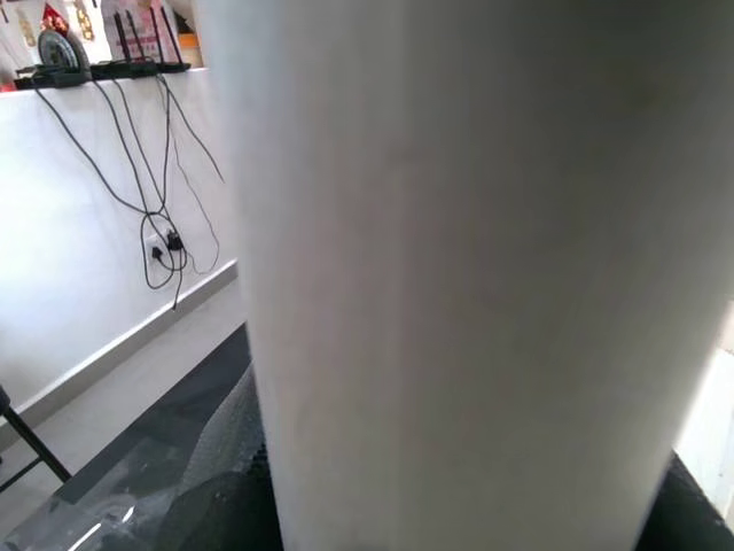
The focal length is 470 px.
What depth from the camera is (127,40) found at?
4.133ft

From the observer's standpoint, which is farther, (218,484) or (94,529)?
(94,529)

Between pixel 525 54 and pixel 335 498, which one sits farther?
pixel 335 498

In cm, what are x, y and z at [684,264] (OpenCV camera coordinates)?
(3.3, -0.1, 4.9)

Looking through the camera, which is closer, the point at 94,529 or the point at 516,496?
the point at 516,496

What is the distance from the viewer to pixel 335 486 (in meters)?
0.06

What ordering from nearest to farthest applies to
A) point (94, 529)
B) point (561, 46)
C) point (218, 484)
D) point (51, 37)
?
point (561, 46), point (218, 484), point (94, 529), point (51, 37)

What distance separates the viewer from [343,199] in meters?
0.05

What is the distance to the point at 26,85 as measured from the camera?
3.293ft

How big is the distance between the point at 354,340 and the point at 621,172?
1.28 inches

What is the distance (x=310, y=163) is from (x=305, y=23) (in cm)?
1.3

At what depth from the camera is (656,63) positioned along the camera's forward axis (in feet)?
0.13

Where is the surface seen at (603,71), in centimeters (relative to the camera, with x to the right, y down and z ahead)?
(2.1, -1.8, 4.1)

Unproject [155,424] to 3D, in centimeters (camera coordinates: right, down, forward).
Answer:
(-11.8, 8.6, 25.7)

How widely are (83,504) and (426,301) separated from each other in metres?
0.24

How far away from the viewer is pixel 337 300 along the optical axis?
5.3 centimetres

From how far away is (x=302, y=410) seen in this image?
2.40 inches

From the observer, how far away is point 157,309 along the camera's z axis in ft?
4.58

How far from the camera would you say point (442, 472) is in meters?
0.06

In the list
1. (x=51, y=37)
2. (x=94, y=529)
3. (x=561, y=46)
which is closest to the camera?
(x=561, y=46)

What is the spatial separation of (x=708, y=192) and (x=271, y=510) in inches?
2.61

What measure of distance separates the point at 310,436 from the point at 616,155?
0.05 m

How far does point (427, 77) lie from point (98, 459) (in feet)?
0.88
